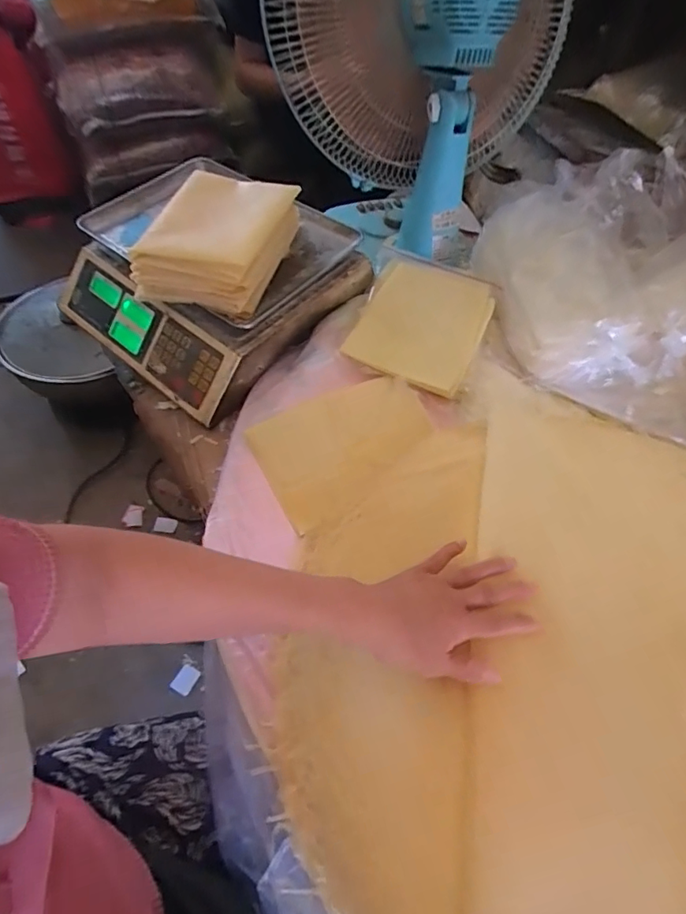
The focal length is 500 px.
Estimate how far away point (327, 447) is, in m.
0.529
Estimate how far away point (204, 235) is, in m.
0.562
